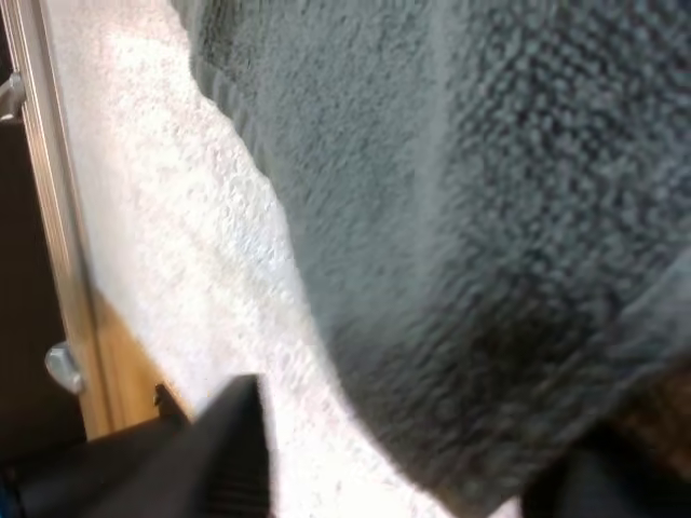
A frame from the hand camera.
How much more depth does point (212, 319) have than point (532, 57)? 0.181 metres
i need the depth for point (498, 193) 0.110 metres
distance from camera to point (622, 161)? 0.100 metres
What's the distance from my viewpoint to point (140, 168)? 0.325 metres
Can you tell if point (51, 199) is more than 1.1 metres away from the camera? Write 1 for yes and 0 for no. 0
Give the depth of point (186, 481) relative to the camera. 0.084 metres
